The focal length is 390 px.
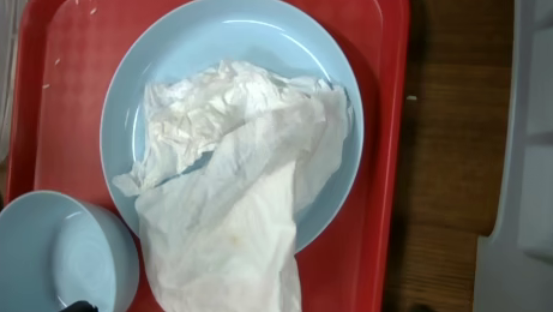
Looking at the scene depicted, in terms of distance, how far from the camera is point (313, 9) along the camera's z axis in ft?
0.879

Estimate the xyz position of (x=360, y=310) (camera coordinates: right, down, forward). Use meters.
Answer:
(0.052, 0.096, 0.241)

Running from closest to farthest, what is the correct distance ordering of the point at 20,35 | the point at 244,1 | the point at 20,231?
the point at 244,1, the point at 20,231, the point at 20,35

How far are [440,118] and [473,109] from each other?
18 millimetres

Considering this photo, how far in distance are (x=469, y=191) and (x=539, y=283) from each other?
0.085 m

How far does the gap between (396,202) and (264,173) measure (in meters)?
0.092

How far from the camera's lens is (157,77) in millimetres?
284

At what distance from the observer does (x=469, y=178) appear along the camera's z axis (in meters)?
0.240

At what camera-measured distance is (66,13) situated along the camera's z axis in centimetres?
31.9

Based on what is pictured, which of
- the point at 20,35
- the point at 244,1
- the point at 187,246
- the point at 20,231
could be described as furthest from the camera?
the point at 20,35

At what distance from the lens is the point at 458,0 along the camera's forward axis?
251 mm

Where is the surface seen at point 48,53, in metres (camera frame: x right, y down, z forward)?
(-0.194, -0.087, 0.321)

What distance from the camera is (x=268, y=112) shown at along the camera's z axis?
0.806 feet

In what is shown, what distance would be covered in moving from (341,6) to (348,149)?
0.097 metres

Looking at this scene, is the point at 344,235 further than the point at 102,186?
No

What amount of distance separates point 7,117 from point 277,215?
0.270 meters

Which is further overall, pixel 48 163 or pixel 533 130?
pixel 48 163

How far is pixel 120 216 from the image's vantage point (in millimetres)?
292

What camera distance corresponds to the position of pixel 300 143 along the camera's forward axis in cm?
21.1

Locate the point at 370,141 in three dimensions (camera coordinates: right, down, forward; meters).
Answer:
(0.058, -0.009, 0.249)

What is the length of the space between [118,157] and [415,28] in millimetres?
221

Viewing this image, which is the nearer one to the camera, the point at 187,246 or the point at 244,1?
the point at 187,246

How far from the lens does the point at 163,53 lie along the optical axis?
28.2 centimetres
